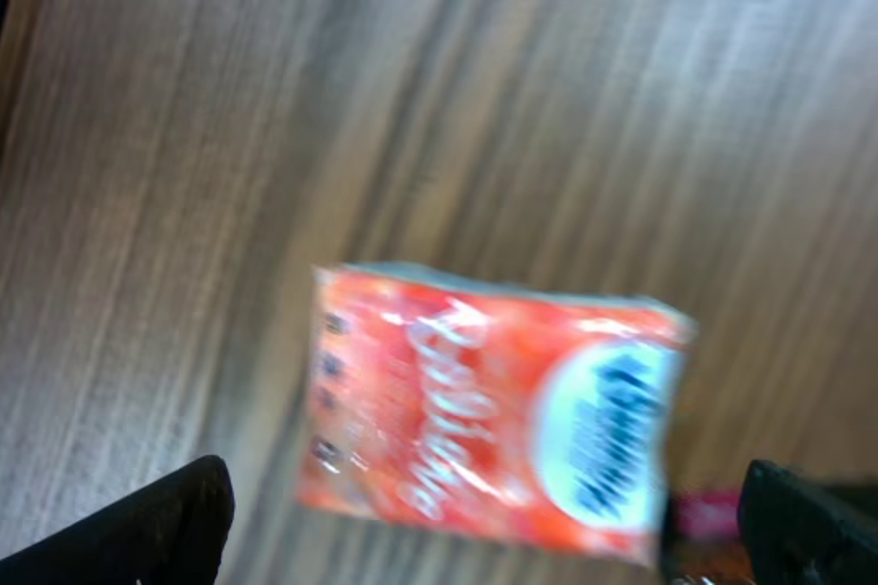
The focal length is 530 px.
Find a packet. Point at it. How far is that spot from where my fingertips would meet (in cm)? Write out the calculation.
Where the fingertips would meet: at (484, 484), depth ≈ 9.5 cm
Packet: at (488, 397), depth ≈ 10.1 cm
Ahead = object depth - fingertip depth = 10.1 - 9.5 = 0.6 cm
Right of the fingertips ≈ 0.1 cm
Down from the fingertips ≈ -1.5 cm
Total distance = sqrt(ahead^2 + right^2 + down^2) = sqrt(0.6^2 + 0.1^2 + (-1.5)^2) = 1.6 cm
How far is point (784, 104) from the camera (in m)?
0.124
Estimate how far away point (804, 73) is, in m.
0.123
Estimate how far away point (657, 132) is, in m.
0.126
